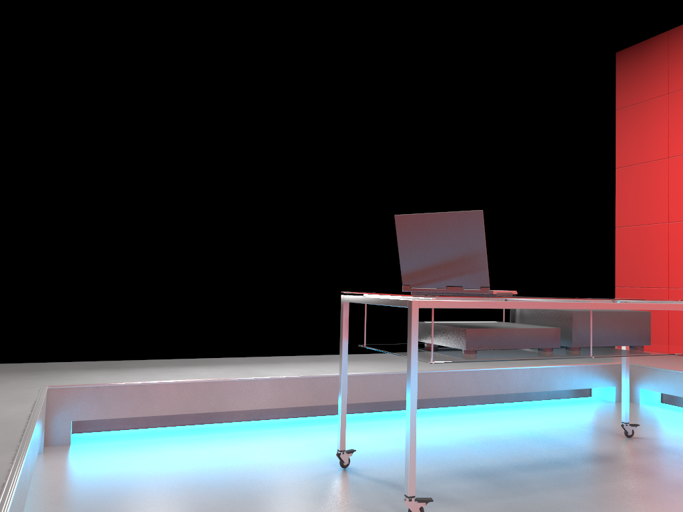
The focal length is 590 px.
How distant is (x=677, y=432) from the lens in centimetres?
304

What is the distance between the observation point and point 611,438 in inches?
114

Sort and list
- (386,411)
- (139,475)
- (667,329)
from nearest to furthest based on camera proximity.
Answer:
(139,475) < (386,411) < (667,329)

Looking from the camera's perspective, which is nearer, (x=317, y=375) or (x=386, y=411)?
(x=317, y=375)

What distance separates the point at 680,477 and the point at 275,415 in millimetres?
1857

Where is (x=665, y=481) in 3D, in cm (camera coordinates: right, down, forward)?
(123, 86, 225)

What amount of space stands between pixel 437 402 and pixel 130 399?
1765 mm

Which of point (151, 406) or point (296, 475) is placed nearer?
point (296, 475)

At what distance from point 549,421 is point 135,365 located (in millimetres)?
2273

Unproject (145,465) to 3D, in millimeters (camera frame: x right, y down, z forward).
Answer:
(-755, 809, 2281)

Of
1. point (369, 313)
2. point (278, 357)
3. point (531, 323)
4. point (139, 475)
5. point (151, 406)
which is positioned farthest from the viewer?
point (369, 313)

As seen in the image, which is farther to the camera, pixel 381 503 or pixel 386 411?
pixel 386 411

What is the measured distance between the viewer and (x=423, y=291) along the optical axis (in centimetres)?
214

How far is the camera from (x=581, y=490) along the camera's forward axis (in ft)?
6.97

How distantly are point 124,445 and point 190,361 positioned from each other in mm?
917

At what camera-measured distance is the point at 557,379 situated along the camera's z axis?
3632 mm

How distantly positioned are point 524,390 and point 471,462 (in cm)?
123

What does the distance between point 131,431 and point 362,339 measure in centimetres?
167

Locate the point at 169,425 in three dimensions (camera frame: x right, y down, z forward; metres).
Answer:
(-0.84, 0.83, 2.90)

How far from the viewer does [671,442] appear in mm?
2839

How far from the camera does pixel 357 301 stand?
2192mm

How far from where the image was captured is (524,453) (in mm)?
2579

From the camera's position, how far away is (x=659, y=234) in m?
4.59
